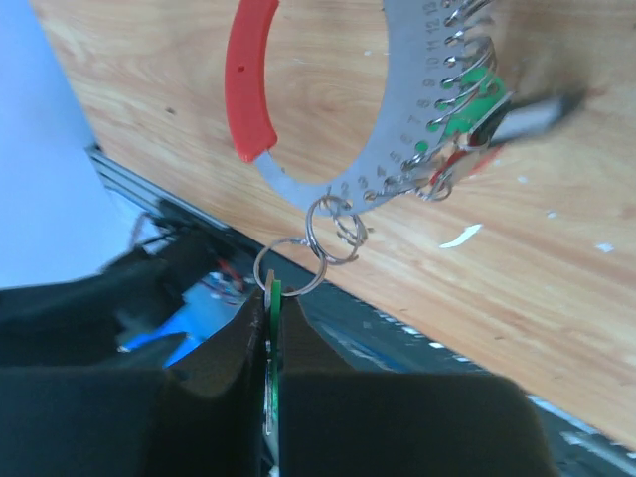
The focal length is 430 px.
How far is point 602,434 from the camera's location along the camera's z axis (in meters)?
0.272

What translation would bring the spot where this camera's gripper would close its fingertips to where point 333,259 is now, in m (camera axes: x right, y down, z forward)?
(0.027, -0.001, 0.206)

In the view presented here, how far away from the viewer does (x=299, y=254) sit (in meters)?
0.398

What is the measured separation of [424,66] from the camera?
13.4 cm

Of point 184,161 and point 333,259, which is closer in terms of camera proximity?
point 333,259

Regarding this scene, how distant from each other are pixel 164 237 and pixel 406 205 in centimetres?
36.6

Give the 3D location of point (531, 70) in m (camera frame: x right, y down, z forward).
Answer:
(0.086, -0.068, 0.177)

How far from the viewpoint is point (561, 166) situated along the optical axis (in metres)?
0.193

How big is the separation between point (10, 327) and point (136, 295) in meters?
0.211

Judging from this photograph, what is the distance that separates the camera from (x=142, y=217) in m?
0.668

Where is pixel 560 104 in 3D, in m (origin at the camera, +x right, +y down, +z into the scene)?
(0.098, -0.054, 0.177)

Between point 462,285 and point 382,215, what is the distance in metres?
0.068

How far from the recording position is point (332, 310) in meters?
0.416

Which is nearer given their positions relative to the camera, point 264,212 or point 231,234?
point 264,212

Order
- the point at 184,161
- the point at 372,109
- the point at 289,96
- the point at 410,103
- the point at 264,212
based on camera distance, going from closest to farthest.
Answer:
the point at 410,103 < the point at 372,109 < the point at 289,96 < the point at 264,212 < the point at 184,161

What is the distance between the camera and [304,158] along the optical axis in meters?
0.310

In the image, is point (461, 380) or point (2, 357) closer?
point (461, 380)

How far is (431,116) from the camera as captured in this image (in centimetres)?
13.9

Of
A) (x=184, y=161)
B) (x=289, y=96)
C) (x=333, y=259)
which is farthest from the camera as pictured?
(x=184, y=161)

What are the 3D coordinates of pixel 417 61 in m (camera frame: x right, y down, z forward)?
(0.031, -0.055, 0.134)

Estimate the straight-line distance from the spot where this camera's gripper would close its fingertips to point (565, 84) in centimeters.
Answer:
13.9

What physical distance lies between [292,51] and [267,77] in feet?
0.111

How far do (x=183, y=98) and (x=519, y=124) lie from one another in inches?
11.41

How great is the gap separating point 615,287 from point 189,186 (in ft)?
1.323

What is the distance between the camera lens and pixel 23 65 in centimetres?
55.5

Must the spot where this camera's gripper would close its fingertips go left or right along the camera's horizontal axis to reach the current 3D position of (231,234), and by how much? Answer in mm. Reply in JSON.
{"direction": "left", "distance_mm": 83}

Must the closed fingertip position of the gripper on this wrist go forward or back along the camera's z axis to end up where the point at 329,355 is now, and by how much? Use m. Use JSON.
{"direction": "back", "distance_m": 0.063}
